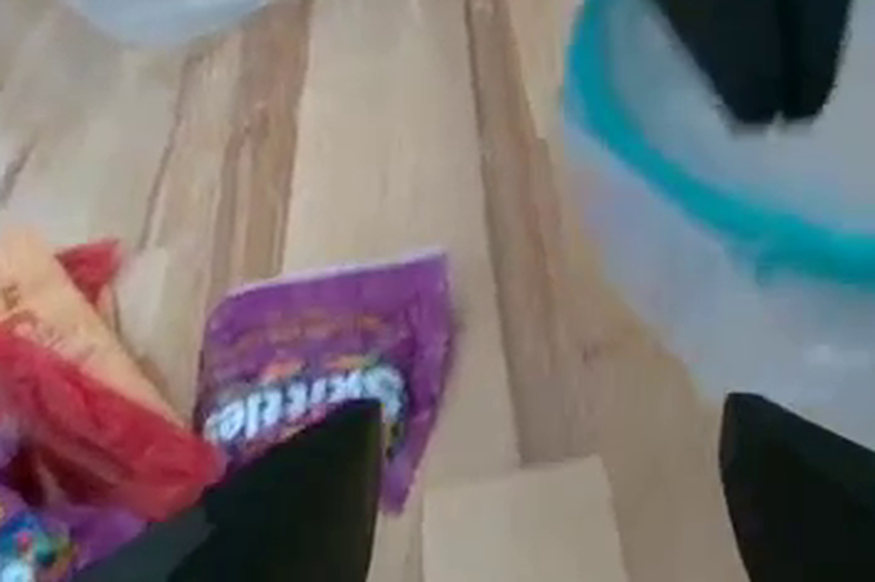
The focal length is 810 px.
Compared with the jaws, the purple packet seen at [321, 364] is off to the left.
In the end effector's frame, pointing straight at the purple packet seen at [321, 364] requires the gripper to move down.
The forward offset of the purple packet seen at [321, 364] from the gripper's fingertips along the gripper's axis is 9cm.
